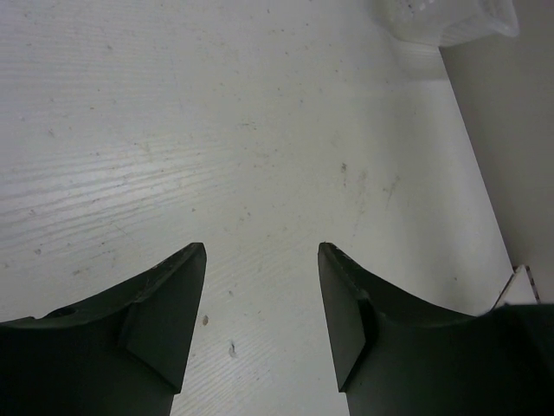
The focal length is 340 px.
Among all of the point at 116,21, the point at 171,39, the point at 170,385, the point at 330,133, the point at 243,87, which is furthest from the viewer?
the point at 330,133

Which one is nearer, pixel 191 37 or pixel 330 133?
pixel 191 37

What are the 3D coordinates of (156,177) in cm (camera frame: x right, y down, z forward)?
(-7.0, -2.2, 20.6)

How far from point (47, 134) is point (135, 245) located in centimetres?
7.3

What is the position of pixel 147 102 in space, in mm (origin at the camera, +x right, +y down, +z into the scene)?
(-78, -69, 211)

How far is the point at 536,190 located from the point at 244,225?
583 mm

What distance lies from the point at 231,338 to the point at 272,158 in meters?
0.139

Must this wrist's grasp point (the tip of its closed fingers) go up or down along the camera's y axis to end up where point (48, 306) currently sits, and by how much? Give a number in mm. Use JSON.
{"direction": "down", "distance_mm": 28}

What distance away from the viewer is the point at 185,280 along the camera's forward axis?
12.1 cm

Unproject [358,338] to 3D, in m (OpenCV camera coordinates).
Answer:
(0.022, 0.031, 0.083)

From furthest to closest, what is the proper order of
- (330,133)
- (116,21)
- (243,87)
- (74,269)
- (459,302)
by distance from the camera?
(459,302)
(330,133)
(243,87)
(116,21)
(74,269)

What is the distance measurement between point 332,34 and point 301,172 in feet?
0.595

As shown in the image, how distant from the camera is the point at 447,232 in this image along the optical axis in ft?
1.491

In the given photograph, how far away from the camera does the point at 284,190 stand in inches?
10.77

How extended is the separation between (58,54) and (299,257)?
8.10 inches

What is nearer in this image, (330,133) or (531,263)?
(330,133)

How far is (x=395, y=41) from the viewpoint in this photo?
18.29 inches

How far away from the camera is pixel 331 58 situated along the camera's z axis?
0.353 m

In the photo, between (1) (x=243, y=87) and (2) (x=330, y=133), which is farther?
(2) (x=330, y=133)

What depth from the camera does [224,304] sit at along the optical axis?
219 mm

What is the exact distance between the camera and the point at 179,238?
0.208 meters

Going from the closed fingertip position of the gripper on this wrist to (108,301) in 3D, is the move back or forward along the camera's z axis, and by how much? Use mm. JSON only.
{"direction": "back", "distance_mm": 66}

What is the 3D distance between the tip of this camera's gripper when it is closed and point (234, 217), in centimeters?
9.1

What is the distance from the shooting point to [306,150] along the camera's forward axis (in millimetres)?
301

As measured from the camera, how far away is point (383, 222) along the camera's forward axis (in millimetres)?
359

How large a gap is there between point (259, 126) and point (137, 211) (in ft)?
0.399

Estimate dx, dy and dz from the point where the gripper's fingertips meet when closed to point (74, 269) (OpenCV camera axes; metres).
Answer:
(-0.095, 0.012, 0.020)
